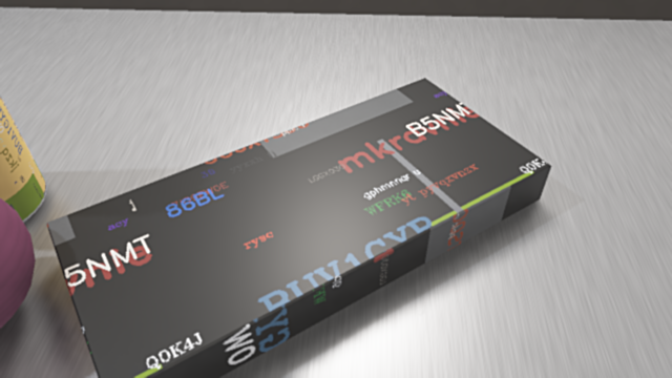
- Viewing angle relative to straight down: 46 degrees
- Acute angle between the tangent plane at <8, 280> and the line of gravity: 0 degrees
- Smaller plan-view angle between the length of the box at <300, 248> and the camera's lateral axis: 33 degrees
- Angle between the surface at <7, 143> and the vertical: 0 degrees
